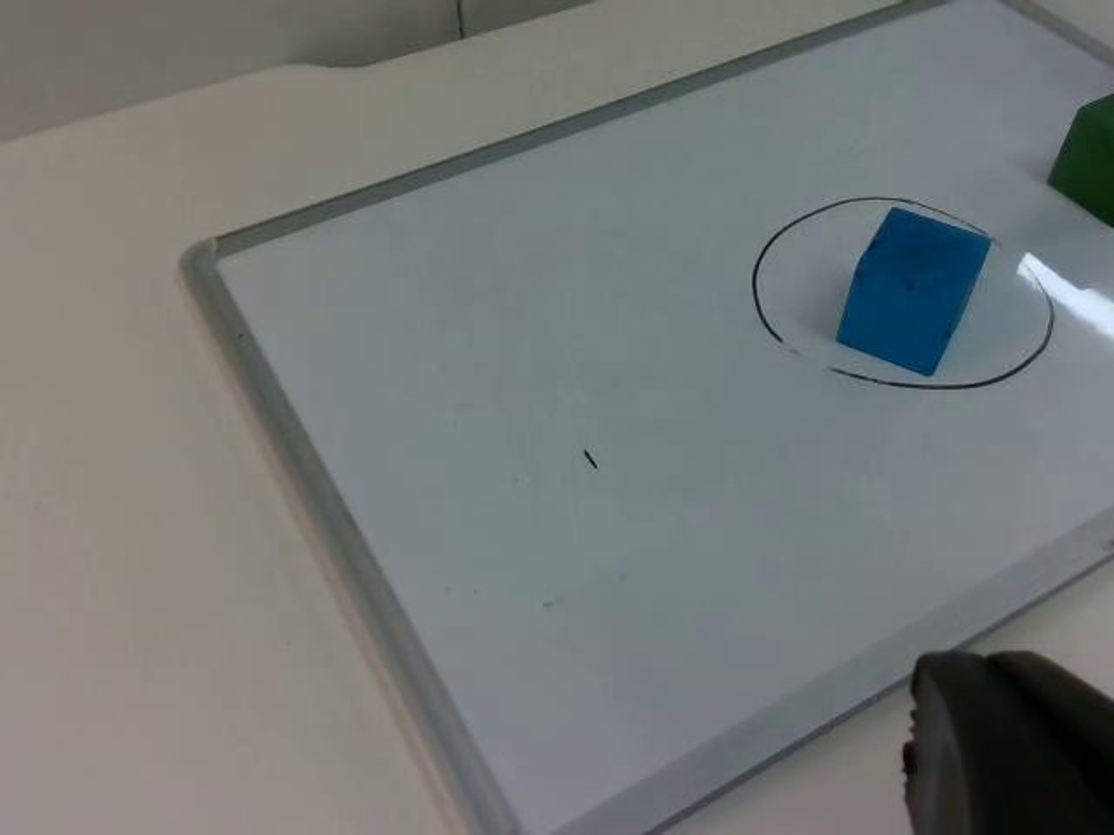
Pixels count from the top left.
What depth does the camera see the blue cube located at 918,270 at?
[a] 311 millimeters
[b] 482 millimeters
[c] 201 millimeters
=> [b] 482 millimeters
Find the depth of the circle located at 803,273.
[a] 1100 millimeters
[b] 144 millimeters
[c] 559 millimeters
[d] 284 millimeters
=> [c] 559 millimeters
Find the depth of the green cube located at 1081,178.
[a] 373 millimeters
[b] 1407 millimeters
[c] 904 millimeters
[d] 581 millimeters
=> [d] 581 millimeters
